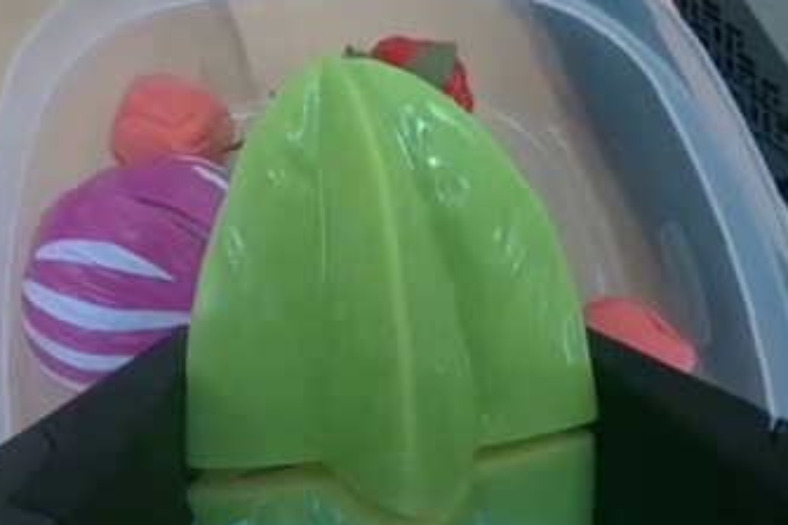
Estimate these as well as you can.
> If you start at the tupperware and move toward the light green toy fruit @ (x=389, y=366) in the picture, do you go down or up?
Down
> Can you tell if your hand is to the left of the tupperware? Yes or no?
Yes
> Is the light green toy fruit @ (x=389, y=366) found to the left or right of the tupperware in this wrist-cam image?
Left
> With respect to the camera, is the tupperware moved farther or closer when it's brought to the light green toy fruit @ (x=389, y=366)?
Closer
